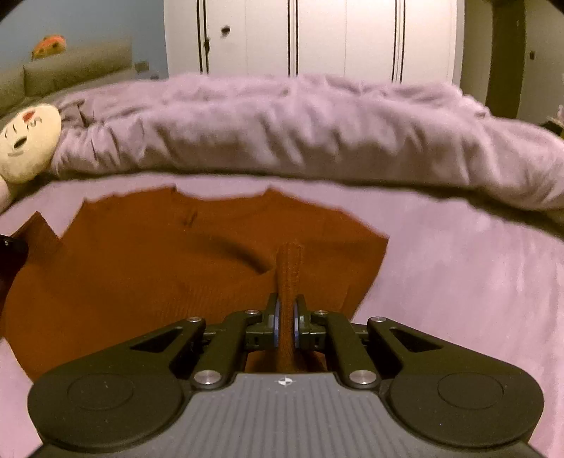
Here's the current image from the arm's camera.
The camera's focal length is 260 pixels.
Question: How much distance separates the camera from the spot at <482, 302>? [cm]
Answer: 21.2 cm

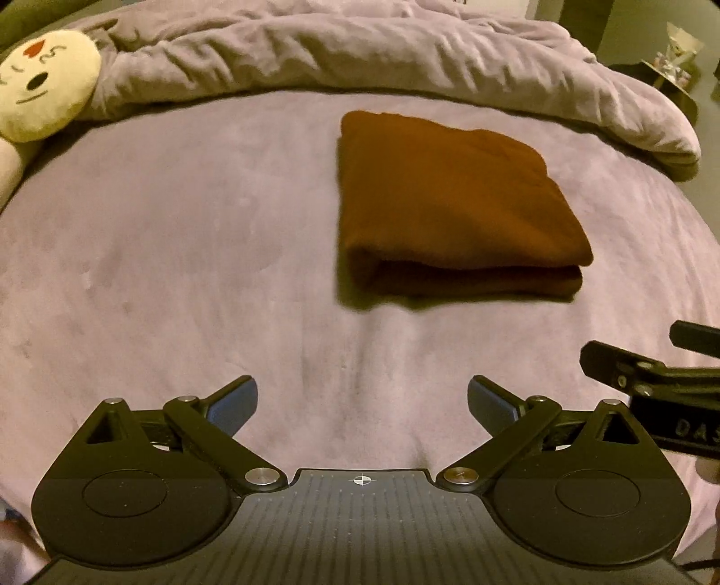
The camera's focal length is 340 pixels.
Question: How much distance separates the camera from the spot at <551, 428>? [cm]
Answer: 8.1 cm

